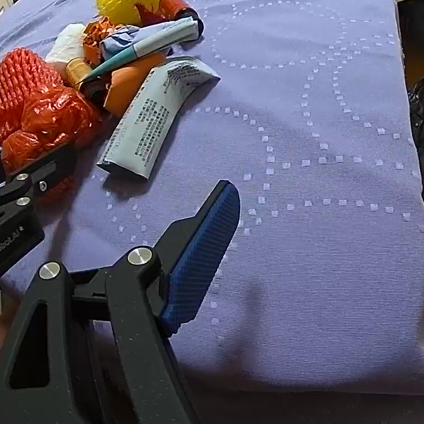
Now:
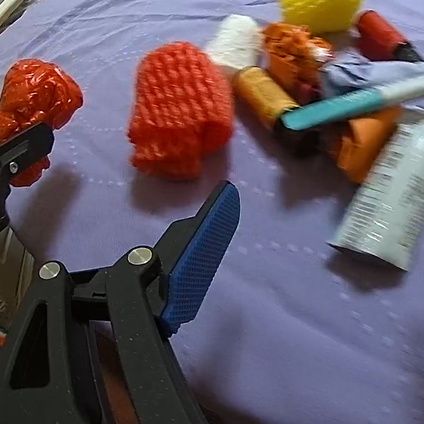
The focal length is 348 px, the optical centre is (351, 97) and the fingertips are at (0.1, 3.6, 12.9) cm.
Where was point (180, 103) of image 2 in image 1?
[16, 88]
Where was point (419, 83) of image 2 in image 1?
[164, 32]
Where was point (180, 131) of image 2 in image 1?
[18, 108]
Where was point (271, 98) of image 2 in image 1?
[80, 75]
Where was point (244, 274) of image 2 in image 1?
[74, 211]
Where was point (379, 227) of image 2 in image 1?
[118, 142]
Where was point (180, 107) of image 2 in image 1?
[16, 91]
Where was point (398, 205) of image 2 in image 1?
[133, 124]
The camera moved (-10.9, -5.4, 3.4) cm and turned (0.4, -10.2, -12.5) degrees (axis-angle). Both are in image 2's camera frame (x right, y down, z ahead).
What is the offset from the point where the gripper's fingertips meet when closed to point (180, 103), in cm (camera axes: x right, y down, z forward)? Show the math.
In image 1: (16, 88)
Lens distortion: too large to triangulate
Depth by eye ≈ 15.9 cm
Right of the camera ≈ -8.6 cm
Down from the camera ≈ 0.3 cm
Offset = (right, down, depth) − fingertips = (-8.6, 0.3, 15.9) − (0.1, 3.6, 12.9) = (-8.7, -3.3, 3.0) cm
Is that point where the fingertips would close? no
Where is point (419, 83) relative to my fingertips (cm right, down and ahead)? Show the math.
In image 1: (164, 32)
Lens distortion: too large to triangulate
Depth by eye ≈ 18.2 cm
Right of the camera = (x − centre x) × depth ÷ focal length = (419 − 351) × 18.2 ÷ 348 = 3.6 cm
Down from the camera = (y − centre y) × depth ÷ focal length = (83 − 97) × 18.2 ÷ 348 = -0.7 cm
Offset = (right, down, depth) − fingertips = (3.6, -0.7, 18.2) − (0.1, 3.6, 12.9) = (3.5, -4.3, 5.3) cm
Is that point where the fingertips would close? no
